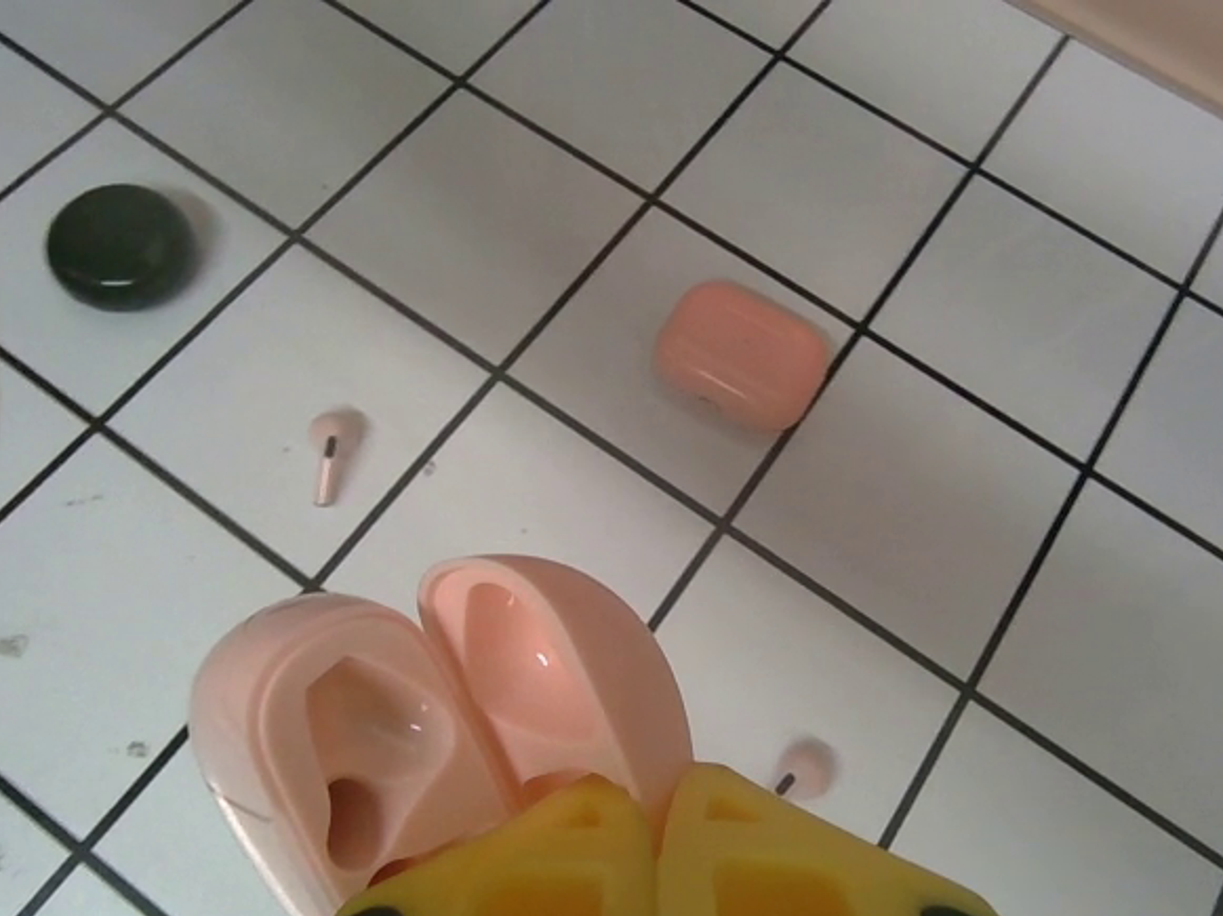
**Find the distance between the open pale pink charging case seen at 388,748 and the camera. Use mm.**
From where the picture was taken, the open pale pink charging case seen at 388,748 is about 85 mm away.

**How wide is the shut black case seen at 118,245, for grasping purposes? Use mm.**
The physical width of the shut black case seen at 118,245 comes out to 49 mm.

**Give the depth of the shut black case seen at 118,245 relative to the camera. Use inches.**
In this image, the depth of the shut black case seen at 118,245 is roughly 11.6 in.

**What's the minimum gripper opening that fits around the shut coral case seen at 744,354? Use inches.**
The span of the shut coral case seen at 744,354 from edge to edge is 2.4 in.

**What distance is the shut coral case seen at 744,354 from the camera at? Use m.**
The shut coral case seen at 744,354 has a depth from the camera of 0.294 m.

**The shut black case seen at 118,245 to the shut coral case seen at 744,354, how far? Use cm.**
The distance separating the shut black case seen at 118,245 and the shut coral case seen at 744,354 is roughly 22.6 cm.

